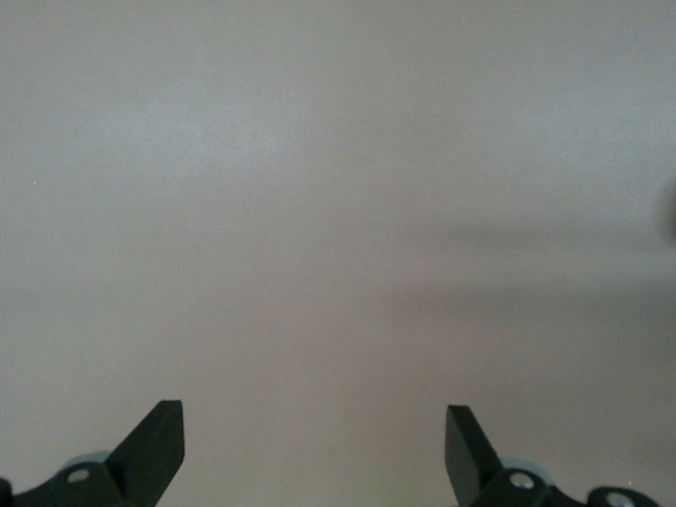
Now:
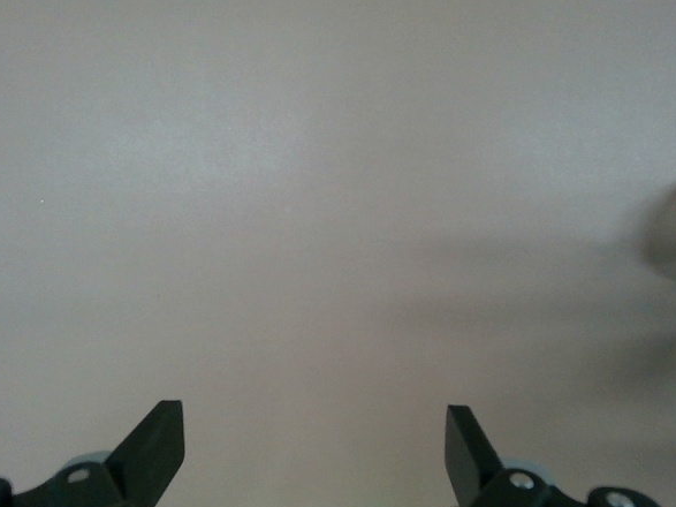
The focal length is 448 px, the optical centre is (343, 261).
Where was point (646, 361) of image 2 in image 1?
[659, 352]
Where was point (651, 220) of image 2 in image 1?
[668, 206]
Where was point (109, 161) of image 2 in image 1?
[104, 143]
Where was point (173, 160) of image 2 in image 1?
[170, 142]
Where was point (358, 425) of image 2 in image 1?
[362, 416]
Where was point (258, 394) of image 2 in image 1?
[259, 384]
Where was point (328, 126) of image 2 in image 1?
[332, 106]
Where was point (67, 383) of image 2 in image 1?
[63, 371]
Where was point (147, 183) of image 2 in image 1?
[144, 166]
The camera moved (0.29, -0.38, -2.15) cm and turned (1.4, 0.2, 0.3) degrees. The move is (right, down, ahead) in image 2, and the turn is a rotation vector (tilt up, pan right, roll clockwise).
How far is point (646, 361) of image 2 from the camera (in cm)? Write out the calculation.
In image 1: (659, 352)
Lens distortion: small
Without the rotation = (659, 352) rotated by (-1.4, -0.2, -0.3) degrees = (659, 362)
Parallax in x = 659 − 646 = 13 px
Pixels from centre = 659 − 343 = 316 px
Depth = (focal length × move right − pixels from centre × move ahead) / parallax = (448 × 0.29 − 316 × (-2.15)) / 13 = (129.92 − (-679.4)) / 13 = 809.32 / 13 = 62.3 cm
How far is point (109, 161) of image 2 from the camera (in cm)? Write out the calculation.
In image 1: (104, 143)
Lens distortion: small
Without the rotation = (104, 143) rotated by (-1.4, -0.2, -0.3) degrees = (103, 156)
Parallax in x = 103 − 109 = -6 px, too small to triangulate
Depth by eye ≈ 60.9 cm
